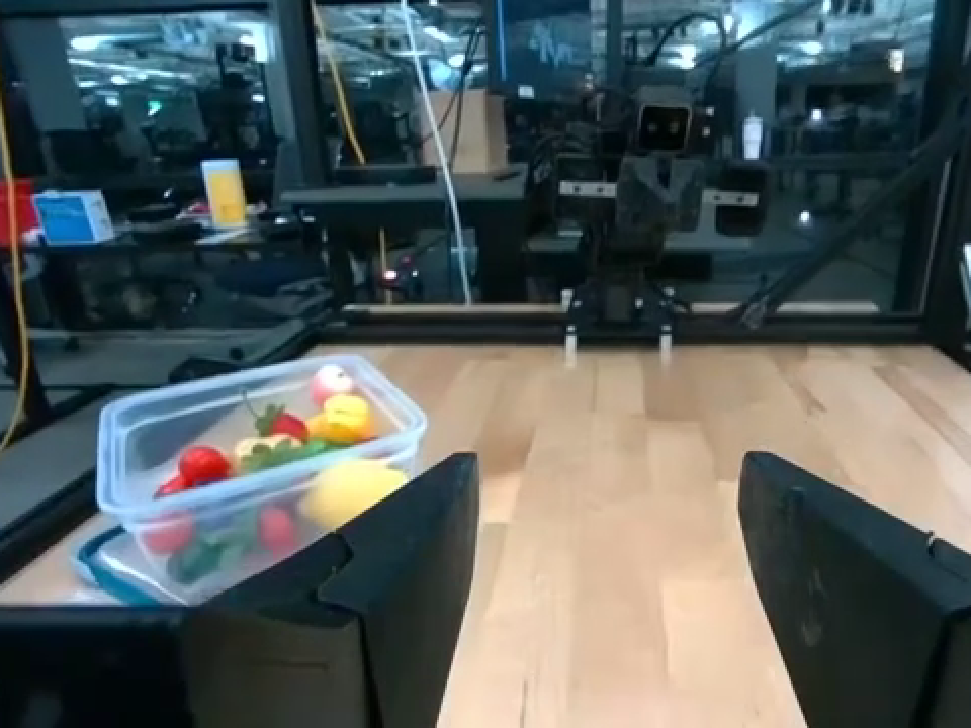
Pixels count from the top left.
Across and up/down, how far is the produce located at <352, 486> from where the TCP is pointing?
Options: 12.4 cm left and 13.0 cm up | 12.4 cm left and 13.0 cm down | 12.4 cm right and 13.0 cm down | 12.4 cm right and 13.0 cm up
12.4 cm left and 13.0 cm down

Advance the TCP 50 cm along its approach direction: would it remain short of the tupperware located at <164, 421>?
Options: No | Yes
No

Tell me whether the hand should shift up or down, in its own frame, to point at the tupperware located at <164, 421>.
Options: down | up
down

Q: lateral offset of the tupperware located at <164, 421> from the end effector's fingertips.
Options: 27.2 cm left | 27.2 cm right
27.2 cm left

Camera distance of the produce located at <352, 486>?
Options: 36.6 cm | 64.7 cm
36.6 cm

